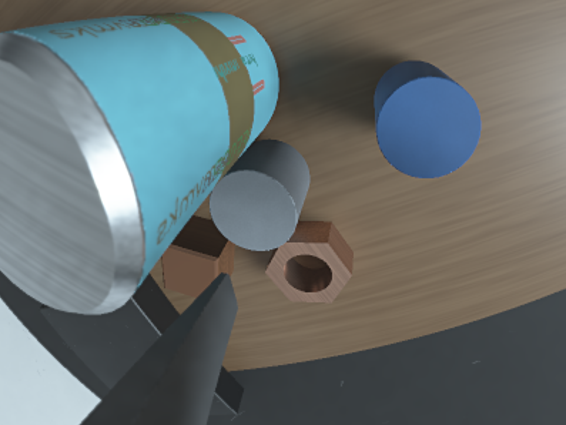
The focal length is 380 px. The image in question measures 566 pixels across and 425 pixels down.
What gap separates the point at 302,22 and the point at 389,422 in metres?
0.312

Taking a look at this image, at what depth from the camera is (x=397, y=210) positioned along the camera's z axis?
0.603ft

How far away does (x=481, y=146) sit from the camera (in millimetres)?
158

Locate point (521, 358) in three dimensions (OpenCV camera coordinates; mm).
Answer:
(167, 116, 226)

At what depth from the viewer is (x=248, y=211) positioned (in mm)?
157

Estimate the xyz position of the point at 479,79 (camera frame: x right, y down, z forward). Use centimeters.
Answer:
(8.6, -5.9, 14.3)

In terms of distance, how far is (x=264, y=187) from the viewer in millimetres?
149

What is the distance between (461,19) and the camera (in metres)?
0.132

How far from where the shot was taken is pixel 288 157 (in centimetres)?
16.8

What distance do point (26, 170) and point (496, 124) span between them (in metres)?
0.177

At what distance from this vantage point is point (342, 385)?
267mm

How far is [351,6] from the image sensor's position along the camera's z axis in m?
0.141

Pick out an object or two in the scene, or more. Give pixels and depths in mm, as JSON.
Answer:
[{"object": "cylinder", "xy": [261, 196], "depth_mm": 152}, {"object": "cube", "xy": [197, 257], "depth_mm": 183}, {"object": "box", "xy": [130, 338], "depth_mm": 245}, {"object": "nut", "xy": [312, 278], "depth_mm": 205}, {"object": "can", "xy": [100, 143], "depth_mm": 58}]
